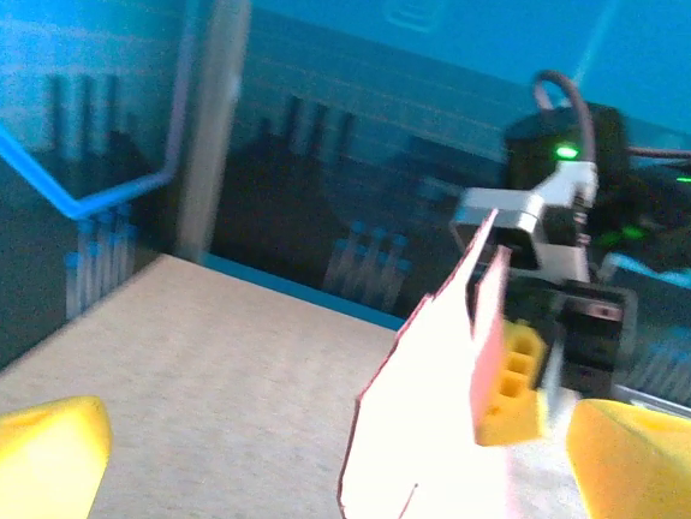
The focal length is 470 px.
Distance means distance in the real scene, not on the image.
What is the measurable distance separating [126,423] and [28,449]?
445 mm

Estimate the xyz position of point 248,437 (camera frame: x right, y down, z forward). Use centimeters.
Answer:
(-10.2, 18.7, 48.9)

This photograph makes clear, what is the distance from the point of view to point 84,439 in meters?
0.086

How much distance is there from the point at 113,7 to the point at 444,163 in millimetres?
480

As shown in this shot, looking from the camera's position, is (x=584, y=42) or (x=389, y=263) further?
(x=389, y=263)

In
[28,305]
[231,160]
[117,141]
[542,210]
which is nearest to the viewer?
[542,210]

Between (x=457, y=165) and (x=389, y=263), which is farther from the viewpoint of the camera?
(x=389, y=263)

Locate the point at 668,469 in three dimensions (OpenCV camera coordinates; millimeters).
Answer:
(47, 30, 69)

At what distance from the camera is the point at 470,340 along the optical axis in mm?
204

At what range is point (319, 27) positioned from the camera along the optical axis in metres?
0.675

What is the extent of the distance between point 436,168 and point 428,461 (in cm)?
60.3

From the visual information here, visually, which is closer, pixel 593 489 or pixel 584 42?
pixel 593 489

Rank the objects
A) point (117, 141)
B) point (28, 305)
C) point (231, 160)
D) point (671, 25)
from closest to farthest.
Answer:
1. point (28, 305)
2. point (117, 141)
3. point (671, 25)
4. point (231, 160)

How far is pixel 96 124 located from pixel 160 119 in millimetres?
130

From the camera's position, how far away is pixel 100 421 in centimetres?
9.2

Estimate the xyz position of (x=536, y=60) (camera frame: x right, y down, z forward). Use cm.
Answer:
(26.6, -27.7, 65.0)

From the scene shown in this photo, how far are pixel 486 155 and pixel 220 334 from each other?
0.466 metres

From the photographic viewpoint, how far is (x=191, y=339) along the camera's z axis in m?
0.603

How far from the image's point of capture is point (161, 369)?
0.539m

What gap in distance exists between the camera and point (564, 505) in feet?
1.744

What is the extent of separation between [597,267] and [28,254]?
0.511m

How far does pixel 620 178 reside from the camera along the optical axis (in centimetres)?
31.1

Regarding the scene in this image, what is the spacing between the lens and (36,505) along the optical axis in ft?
0.239
